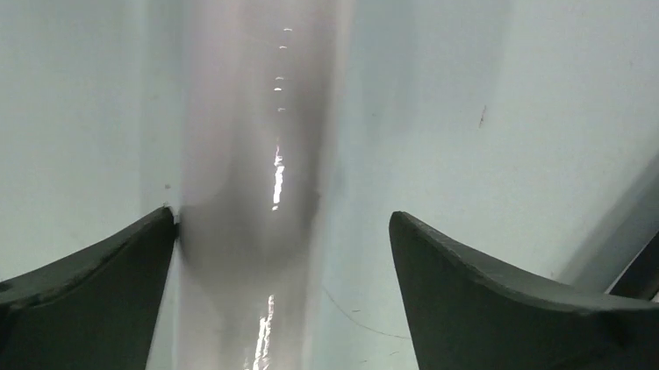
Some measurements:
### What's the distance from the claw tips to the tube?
7.6 cm

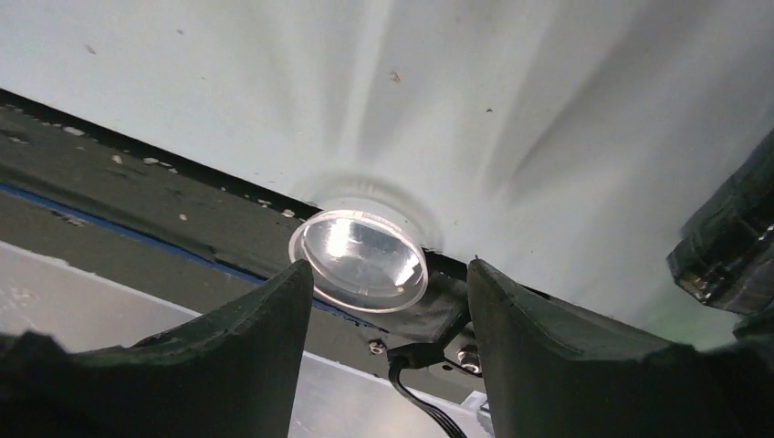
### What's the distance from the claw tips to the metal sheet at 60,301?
29.2 cm

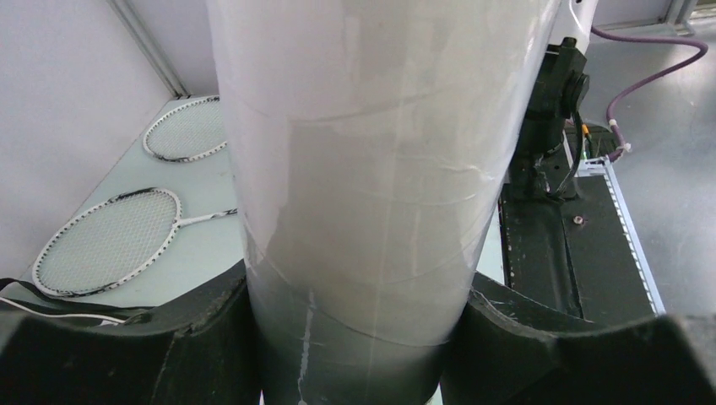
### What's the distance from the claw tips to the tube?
10.3 cm

